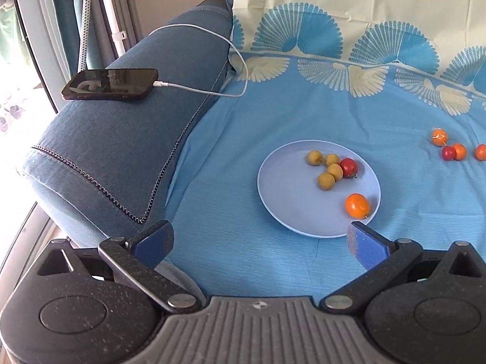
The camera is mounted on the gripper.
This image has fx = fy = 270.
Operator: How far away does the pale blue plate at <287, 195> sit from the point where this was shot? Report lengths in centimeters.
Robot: Roughly 40.7 cm
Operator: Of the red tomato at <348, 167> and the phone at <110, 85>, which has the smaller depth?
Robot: The phone
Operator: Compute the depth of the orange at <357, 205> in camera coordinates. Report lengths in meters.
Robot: Roughly 0.365 m
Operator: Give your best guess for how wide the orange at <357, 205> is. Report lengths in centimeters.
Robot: Roughly 4.1 cm
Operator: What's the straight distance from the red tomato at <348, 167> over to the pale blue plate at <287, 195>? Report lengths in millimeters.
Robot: Roughly 114 mm
